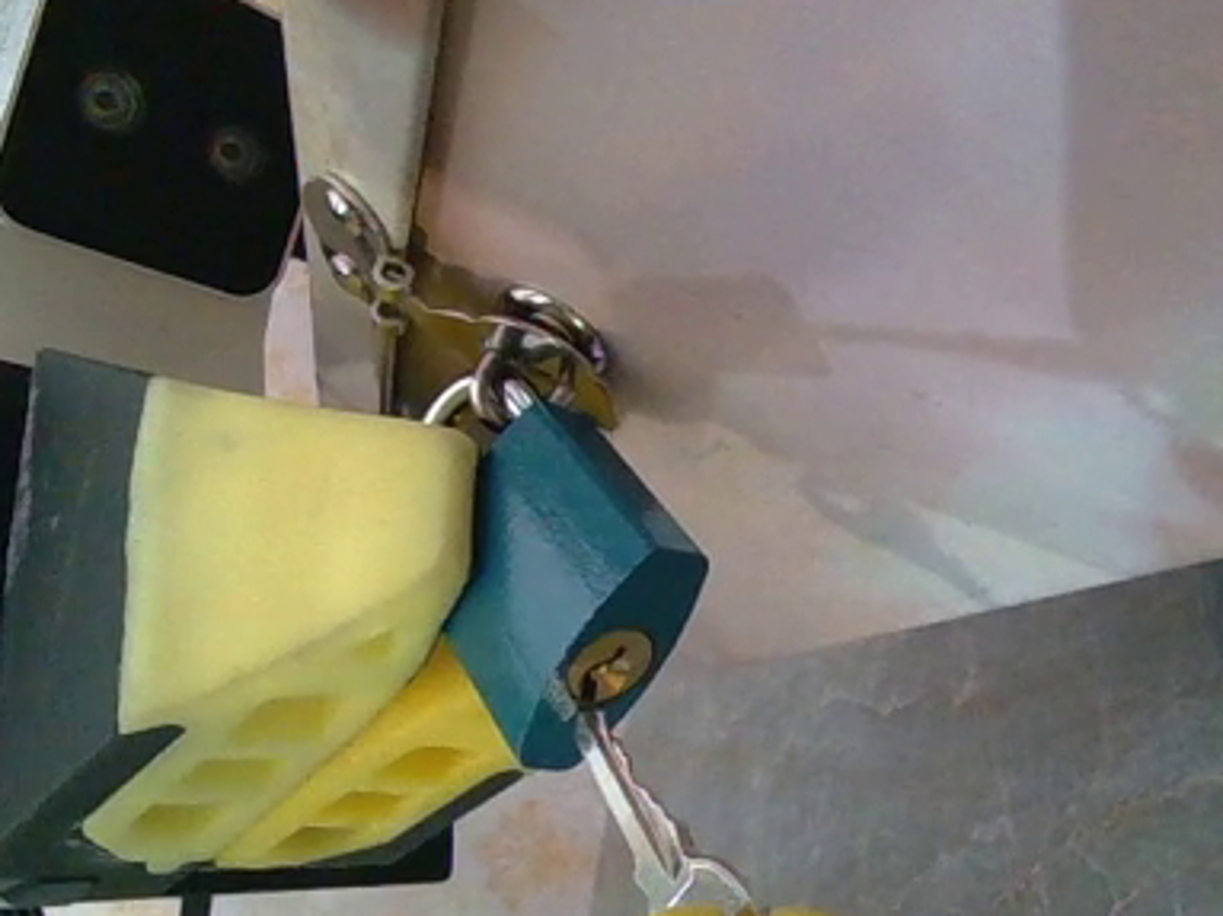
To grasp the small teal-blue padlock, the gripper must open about 2.4 centimetres.
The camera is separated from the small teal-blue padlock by 10.5 centimetres.
